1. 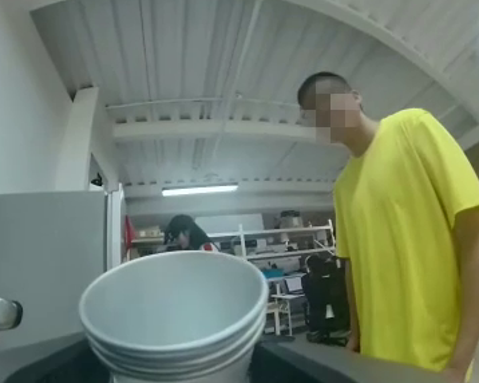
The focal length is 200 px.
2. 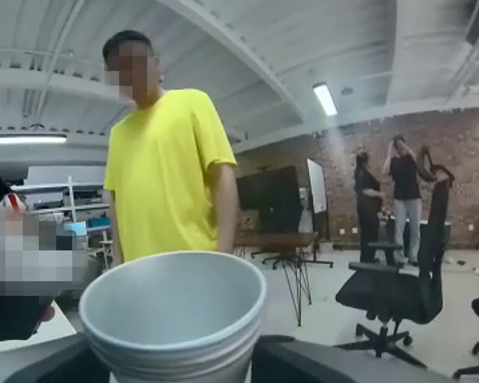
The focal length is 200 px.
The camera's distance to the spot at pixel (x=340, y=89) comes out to 345 cm.
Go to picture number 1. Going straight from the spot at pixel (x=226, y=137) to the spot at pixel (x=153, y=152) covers 106 cm.
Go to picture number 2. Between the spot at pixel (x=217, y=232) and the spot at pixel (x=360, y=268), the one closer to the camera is the spot at pixel (x=217, y=232).
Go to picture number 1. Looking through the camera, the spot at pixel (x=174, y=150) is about 276 cm away.
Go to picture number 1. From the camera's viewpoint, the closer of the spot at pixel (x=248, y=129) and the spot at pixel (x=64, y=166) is the spot at pixel (x=64, y=166).
